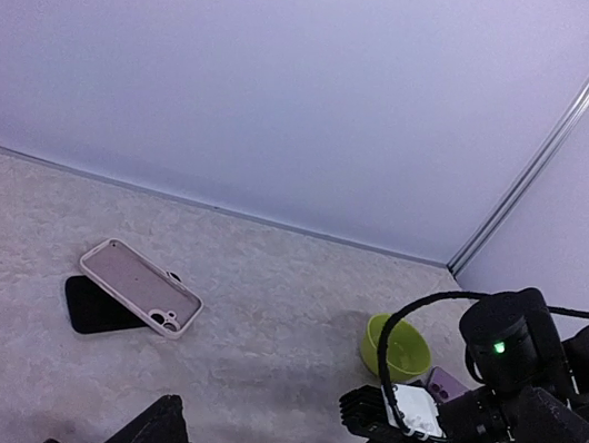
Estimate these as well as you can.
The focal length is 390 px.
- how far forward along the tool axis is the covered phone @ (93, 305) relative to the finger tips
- Something like 228 mm.
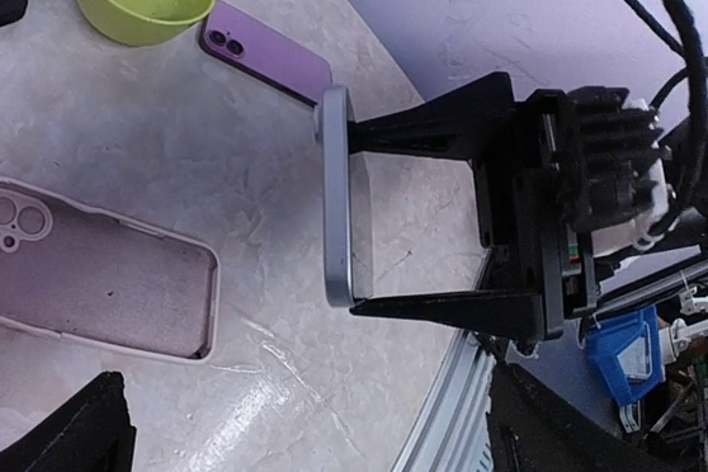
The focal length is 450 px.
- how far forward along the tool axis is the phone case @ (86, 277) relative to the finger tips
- Something like 115 mm.
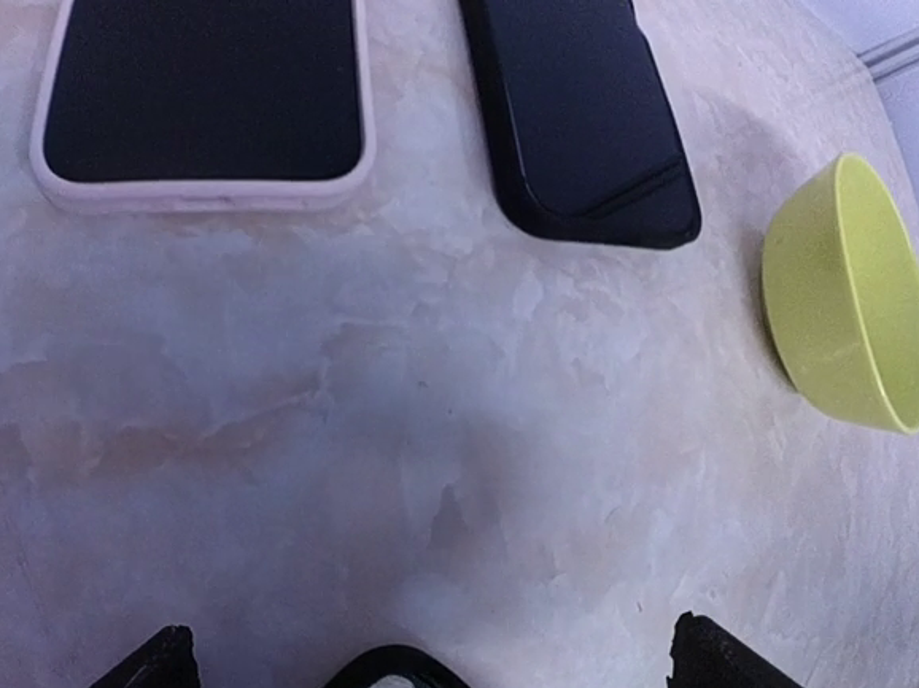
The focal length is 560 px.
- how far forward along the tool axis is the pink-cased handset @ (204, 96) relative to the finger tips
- Something like 56 mm.
